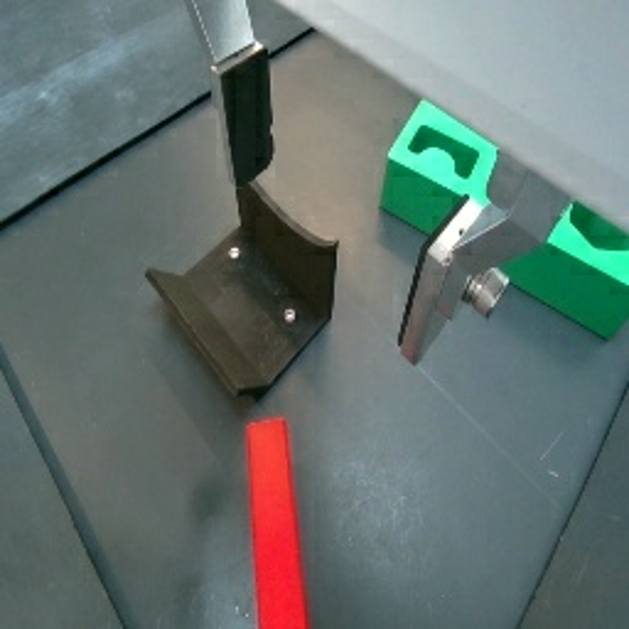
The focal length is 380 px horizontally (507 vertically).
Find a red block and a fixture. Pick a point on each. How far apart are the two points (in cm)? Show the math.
Red block: at (278, 524), depth ≈ 20.9 cm
Fixture: at (251, 298), depth ≈ 34.4 cm
Difference across the image ≈ 10.3 cm
Depth difference = 34.4 - 20.9 = 13.5 cm
Total distance = √(difference across the image² + depth difference²) = √(10.3² + 13.5²) = 17.0 cm
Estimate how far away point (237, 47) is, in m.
0.15
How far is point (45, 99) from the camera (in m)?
0.40
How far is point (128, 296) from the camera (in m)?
0.35
